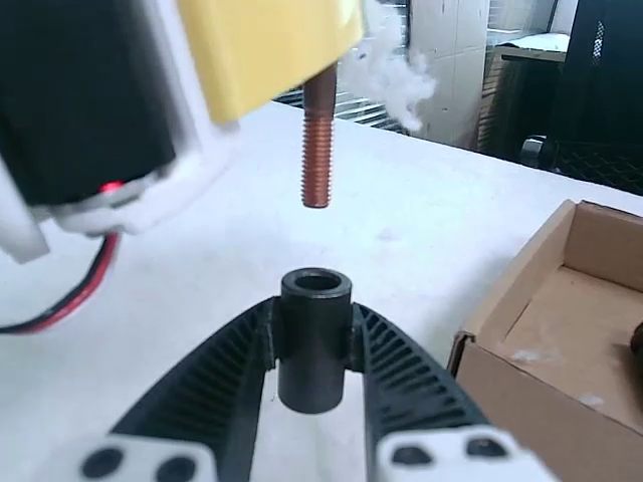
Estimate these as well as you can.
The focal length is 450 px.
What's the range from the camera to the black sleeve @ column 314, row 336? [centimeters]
11.9 cm
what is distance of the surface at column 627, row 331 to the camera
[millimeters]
217 mm
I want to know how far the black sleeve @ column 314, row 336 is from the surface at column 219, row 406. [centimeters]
3.7 cm
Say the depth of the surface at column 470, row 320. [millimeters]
164 mm
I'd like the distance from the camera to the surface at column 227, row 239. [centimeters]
28.0 cm
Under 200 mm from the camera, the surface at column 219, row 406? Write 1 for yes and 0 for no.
1
